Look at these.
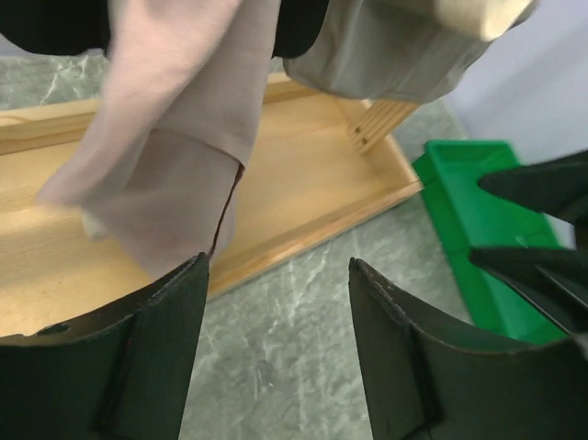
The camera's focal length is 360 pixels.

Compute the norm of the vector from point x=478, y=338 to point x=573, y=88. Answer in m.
0.78
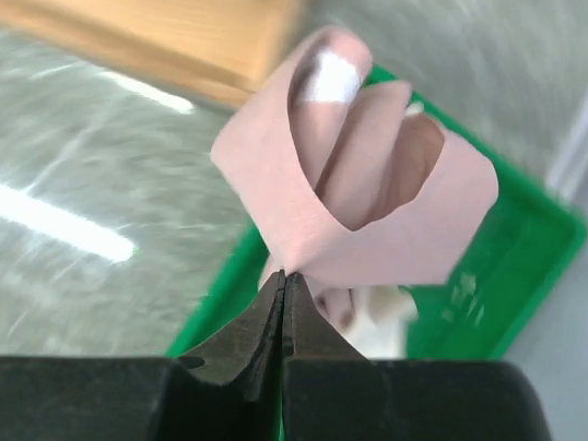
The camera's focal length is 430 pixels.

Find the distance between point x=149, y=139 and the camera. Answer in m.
0.39
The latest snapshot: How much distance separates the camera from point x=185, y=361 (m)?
0.07
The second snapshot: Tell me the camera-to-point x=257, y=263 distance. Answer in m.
0.39
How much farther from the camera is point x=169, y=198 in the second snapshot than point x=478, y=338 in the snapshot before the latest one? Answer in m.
0.33
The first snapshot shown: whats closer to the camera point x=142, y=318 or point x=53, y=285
point x=142, y=318
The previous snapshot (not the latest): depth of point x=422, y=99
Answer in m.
0.36
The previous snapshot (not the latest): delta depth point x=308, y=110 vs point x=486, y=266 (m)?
0.34
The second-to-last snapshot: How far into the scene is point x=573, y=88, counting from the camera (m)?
0.64
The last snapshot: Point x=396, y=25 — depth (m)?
0.39
